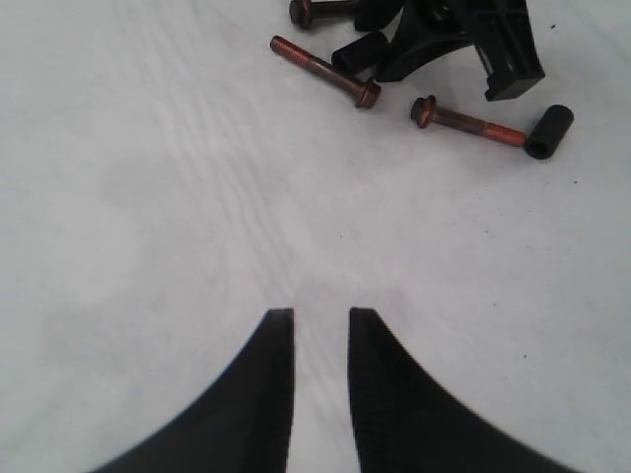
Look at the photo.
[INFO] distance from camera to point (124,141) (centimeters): 26
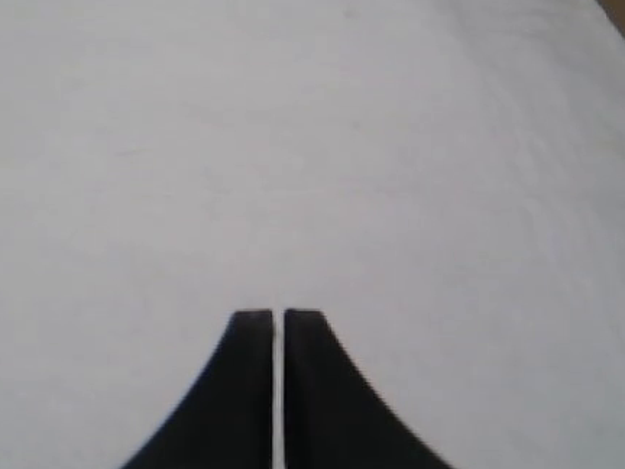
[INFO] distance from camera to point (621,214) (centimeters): 32
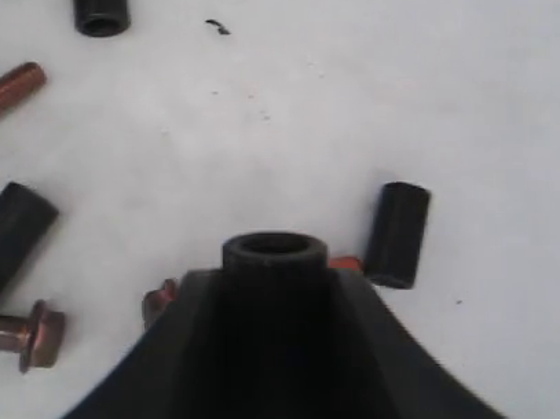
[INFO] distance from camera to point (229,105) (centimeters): 24
